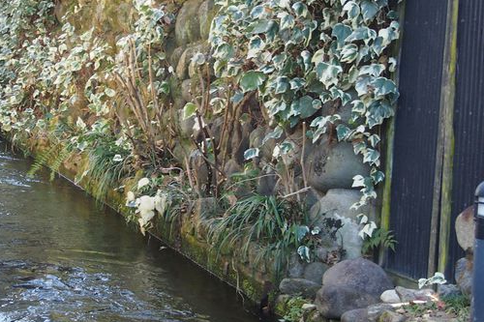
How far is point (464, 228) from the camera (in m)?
5.664
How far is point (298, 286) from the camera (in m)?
6.891
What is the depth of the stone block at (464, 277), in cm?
567.2
